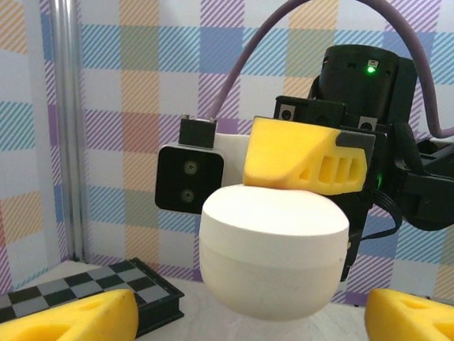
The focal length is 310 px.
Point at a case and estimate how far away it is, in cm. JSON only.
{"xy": [274, 249], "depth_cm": 6.9}
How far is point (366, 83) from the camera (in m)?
0.221
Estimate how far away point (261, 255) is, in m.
0.070
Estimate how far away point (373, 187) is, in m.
0.167
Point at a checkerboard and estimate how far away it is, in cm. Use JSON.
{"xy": [86, 289], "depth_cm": 52.2}
